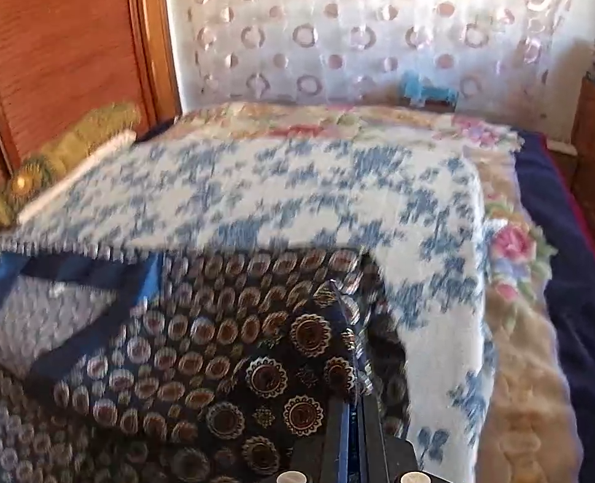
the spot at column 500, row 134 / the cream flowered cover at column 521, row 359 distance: 1065 millimetres
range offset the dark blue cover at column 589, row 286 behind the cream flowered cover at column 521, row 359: 101 millimetres
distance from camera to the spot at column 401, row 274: 271 millimetres
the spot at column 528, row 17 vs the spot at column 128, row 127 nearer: the spot at column 128, row 127
